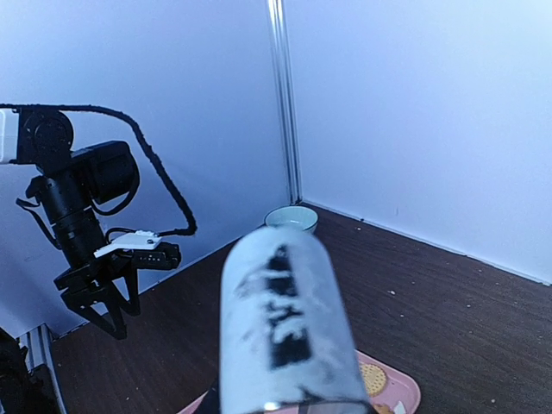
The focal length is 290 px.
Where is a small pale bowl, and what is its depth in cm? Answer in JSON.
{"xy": [299, 217], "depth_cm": 64.1}
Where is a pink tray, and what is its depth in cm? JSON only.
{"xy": [401, 388], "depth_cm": 29.9}
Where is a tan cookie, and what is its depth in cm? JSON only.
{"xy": [374, 377], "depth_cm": 31.4}
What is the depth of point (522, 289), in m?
0.397
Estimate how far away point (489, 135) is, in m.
0.422
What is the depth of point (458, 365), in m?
0.310
